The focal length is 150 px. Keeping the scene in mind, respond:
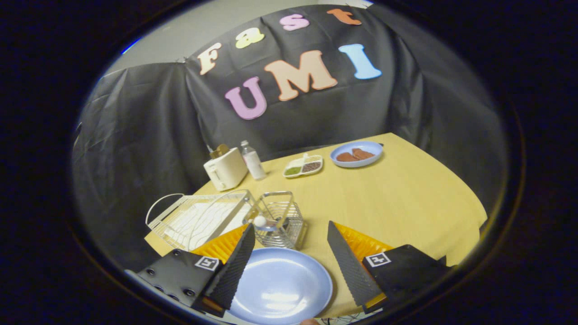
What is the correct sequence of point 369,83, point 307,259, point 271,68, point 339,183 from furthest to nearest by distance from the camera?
point 271,68, point 369,83, point 339,183, point 307,259

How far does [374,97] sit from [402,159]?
45.8 centimetres

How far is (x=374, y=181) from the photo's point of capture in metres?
0.36

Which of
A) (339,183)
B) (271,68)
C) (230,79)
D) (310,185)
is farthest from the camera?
(230,79)

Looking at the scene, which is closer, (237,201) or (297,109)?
(237,201)

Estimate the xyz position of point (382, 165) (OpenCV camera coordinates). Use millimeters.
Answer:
(289, -10, 405)

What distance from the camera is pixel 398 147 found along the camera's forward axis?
461 mm

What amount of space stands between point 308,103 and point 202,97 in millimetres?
865

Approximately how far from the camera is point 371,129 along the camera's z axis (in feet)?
2.29

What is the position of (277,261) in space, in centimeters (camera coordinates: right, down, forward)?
(-2.6, 19.7, 22.2)

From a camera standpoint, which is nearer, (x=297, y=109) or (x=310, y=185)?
(x=310, y=185)

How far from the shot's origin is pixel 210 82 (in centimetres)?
82.5

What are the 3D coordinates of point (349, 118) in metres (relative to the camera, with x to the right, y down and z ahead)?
(0.316, -0.315, 0.717)

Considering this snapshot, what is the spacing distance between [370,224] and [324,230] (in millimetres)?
99

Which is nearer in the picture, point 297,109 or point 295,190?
point 295,190

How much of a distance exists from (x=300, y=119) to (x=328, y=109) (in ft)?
0.57

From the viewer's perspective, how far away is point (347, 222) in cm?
27.6

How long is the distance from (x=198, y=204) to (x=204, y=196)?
0.637 ft

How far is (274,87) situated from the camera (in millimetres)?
749

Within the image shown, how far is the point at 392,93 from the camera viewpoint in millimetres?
550

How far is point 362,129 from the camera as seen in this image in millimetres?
722

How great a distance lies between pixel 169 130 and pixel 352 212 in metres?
1.25

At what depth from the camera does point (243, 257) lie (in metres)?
0.09
